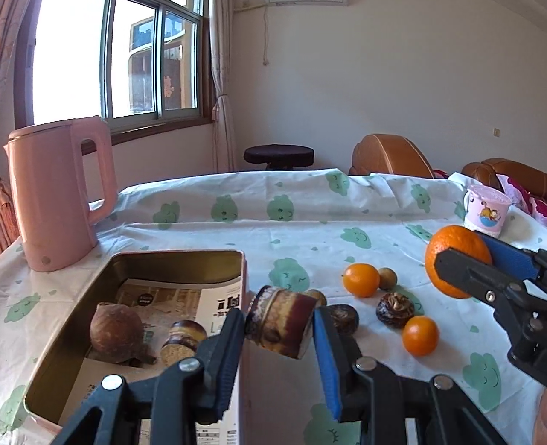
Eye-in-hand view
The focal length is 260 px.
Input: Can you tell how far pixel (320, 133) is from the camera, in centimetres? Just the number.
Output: 242
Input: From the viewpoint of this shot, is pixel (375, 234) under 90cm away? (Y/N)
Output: Y.
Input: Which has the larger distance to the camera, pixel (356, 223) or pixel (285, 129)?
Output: pixel (285, 129)
